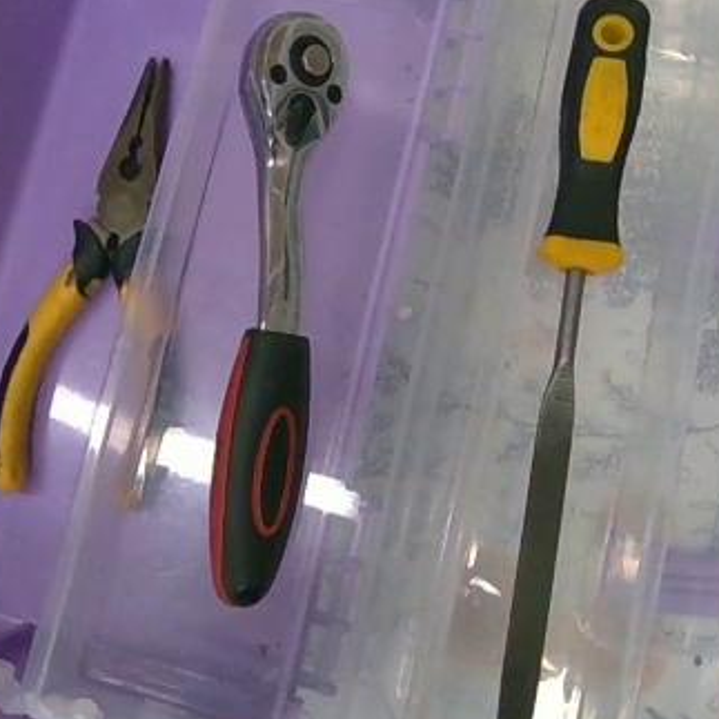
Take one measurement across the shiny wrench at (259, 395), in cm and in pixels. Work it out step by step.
Real span ≈ 14.8 cm
Endpoints: (238, 607), (299, 13)
Span in pixels = sqrt((299 - 238)^2 + (607 - 13)^2) = 597 px
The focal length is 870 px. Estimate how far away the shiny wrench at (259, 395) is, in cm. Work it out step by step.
Distance from the camera = focal length * real span / span in pixels = 870 * 14.8 / 597 = 21.6 cm
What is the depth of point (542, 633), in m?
0.171
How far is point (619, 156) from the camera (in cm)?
18.0
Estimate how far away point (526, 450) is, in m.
0.288
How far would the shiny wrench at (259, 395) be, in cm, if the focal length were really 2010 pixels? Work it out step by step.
Distance from the camera = focal length * real span / span in pixels = 2010 * 14.8 / 597 = 49.8 cm
